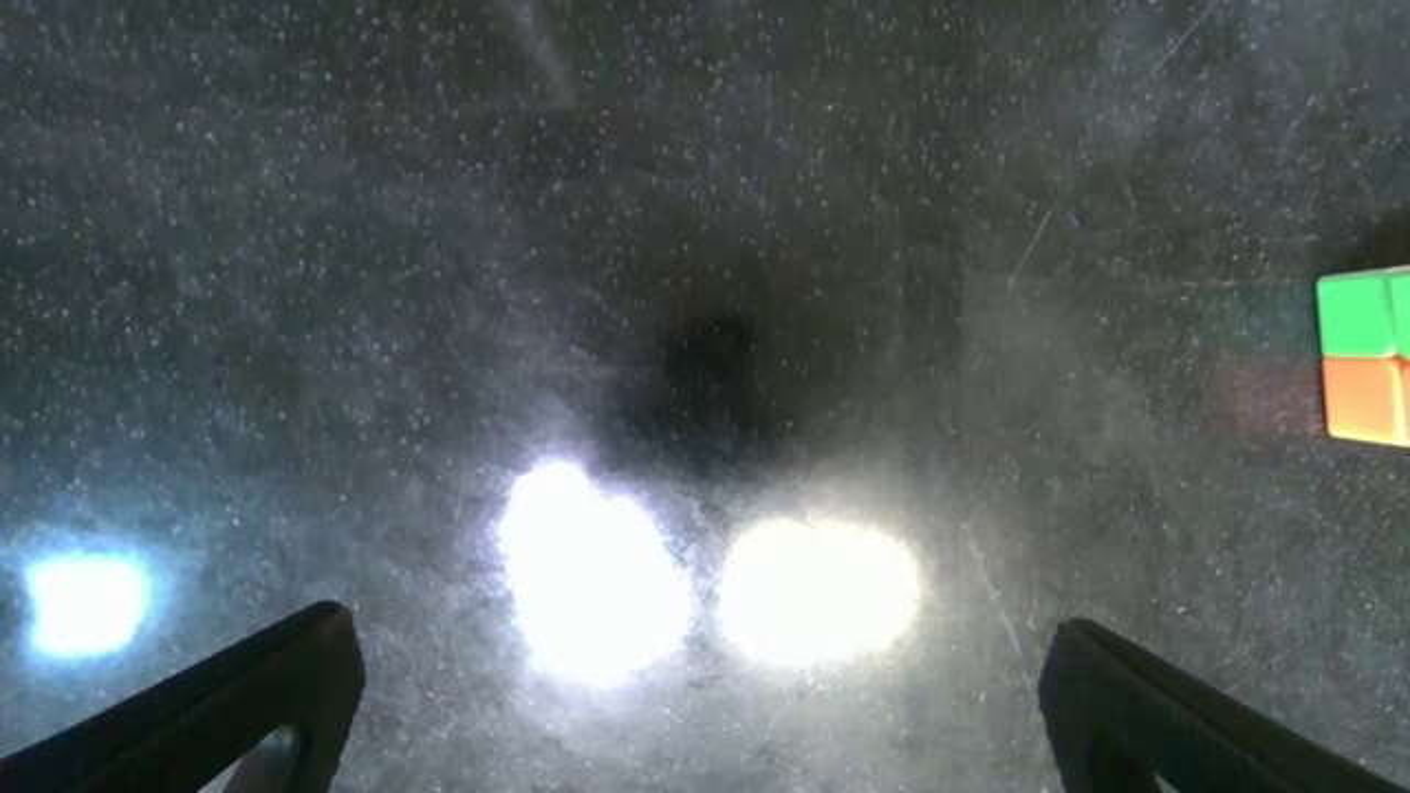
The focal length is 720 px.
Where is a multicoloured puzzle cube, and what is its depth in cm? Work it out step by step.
Location: (1362, 298)
Endpoints: (1363, 274), (1363, 439)
Span in pixels = 439 - 274 = 165 px
Physical span ≈ 4.9 cm
Distance from the camera = focal length · physical span / span in pixels = 720 · 4.9 / 165 = 21.4 cm
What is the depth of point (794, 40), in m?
0.22
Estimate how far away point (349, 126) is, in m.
0.22
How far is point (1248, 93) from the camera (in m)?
0.22
